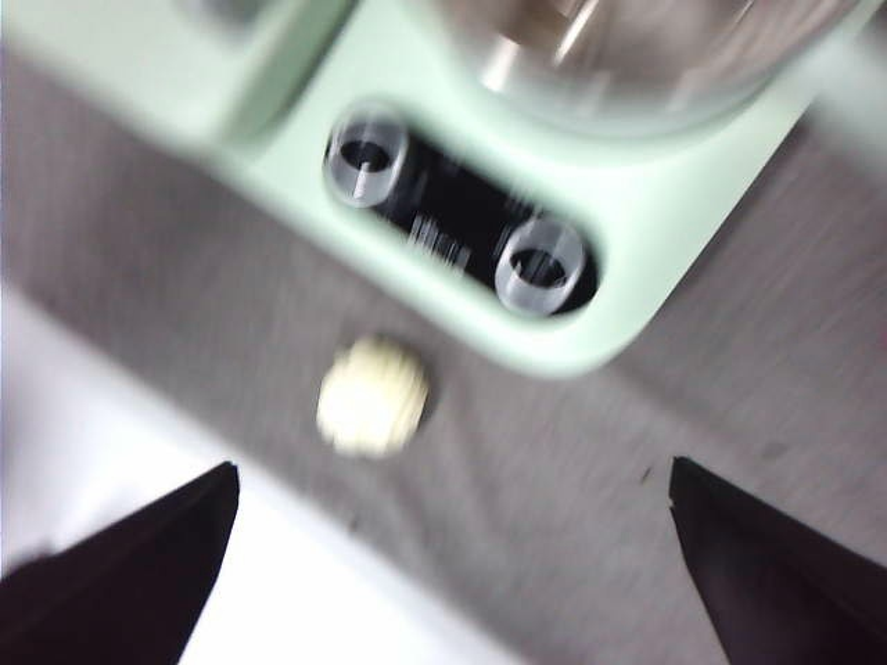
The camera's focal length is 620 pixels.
The fingertips would draw even with the bun after a forward move of 17.7 centimeters.
For alignment with the bun, the direction of travel is left.
